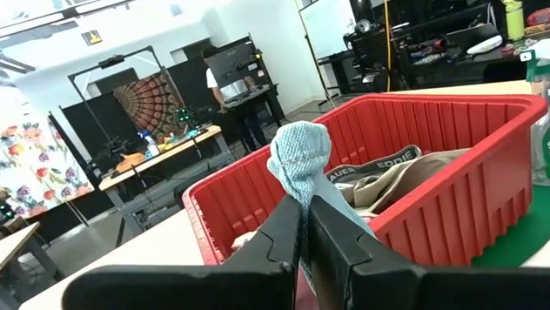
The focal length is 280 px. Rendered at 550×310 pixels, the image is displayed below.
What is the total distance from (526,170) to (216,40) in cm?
487.1

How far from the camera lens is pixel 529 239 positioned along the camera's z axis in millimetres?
463

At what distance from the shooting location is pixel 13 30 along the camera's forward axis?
139.95 inches

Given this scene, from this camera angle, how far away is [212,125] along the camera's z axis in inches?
139.36

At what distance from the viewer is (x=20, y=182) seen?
10.488 ft

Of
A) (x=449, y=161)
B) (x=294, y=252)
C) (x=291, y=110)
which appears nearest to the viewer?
(x=294, y=252)

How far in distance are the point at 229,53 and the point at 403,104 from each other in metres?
3.43

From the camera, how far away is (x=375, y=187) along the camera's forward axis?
52.4 centimetres

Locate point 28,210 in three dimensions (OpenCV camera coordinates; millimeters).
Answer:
(-2845, 637, 3241)

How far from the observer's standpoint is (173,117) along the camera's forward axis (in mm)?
3590

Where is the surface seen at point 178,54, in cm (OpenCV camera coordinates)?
(-152.2, -159.1, 447.2)

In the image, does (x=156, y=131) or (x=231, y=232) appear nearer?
(x=231, y=232)

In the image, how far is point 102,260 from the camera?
1.03 m

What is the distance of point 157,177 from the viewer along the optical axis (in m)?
3.42

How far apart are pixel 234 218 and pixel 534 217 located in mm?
604

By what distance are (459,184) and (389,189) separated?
0.11 metres

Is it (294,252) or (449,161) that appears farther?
(449,161)

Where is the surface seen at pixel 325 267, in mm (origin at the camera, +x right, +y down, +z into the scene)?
(14, 31, 78)

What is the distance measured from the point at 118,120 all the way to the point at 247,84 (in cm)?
173.2

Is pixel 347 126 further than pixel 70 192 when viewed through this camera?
No

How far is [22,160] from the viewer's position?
10.508 ft

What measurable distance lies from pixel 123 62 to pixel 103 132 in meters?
0.99

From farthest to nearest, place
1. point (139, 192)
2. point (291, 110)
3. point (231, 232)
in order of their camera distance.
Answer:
point (291, 110) > point (139, 192) > point (231, 232)
